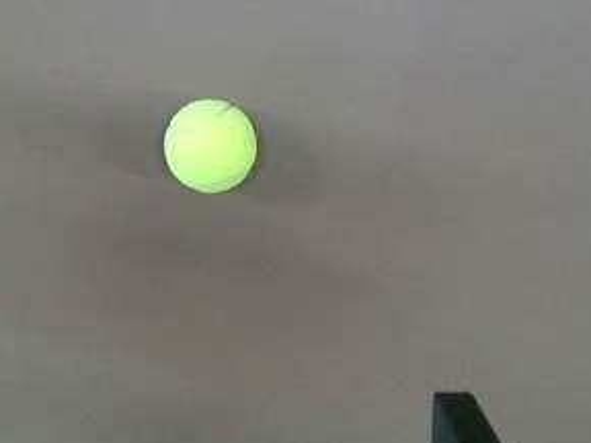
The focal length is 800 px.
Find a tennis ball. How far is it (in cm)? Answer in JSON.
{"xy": [210, 142], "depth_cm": 54.6}
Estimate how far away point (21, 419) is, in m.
0.64
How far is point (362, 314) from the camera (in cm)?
61.8
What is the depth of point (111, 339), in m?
0.63
